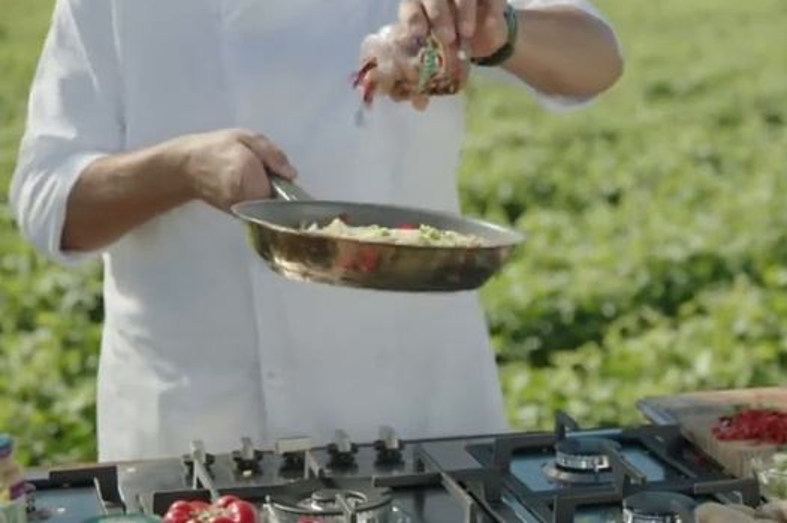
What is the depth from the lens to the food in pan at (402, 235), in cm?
193.2
